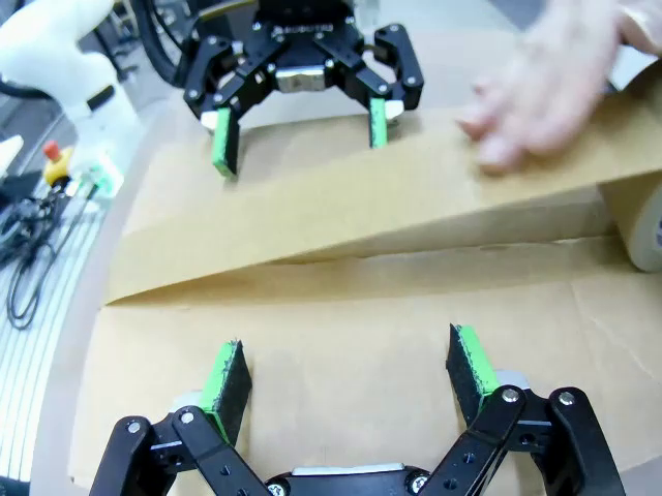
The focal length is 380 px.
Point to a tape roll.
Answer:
(647,221)

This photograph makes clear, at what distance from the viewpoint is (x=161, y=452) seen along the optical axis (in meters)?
0.088

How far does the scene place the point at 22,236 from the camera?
488 millimetres

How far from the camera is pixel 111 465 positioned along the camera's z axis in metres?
0.074
